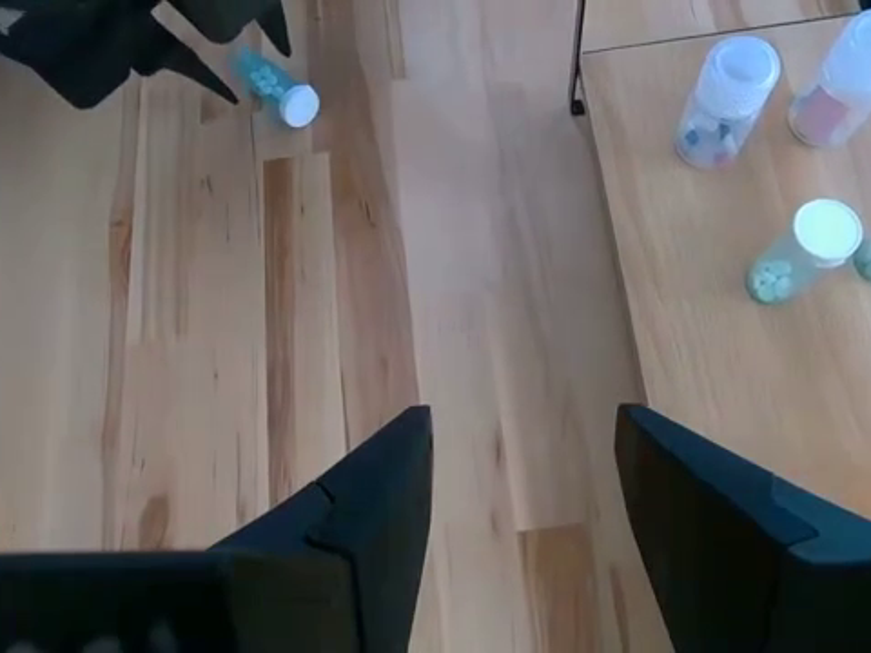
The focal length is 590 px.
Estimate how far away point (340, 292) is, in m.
0.35
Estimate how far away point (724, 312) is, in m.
0.29
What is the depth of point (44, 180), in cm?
39.4
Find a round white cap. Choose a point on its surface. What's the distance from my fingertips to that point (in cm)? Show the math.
Where the fingertips would meet: at (534, 427), depth: about 10.9 cm
Round white cap: at (826, 225), depth: about 23.1 cm
Forward = object depth - fingertip depth = 23.1 - 10.9 = 12.2 cm
Right of the fingertips: about 12.8 cm
Down from the fingertips: about -5.9 cm
Straight-line distance = sqrt(forward^2 + right^2 + down^2) = sqrt(12.2^2 + 12.8^2 + (-5.9)^2) = 18.6 cm
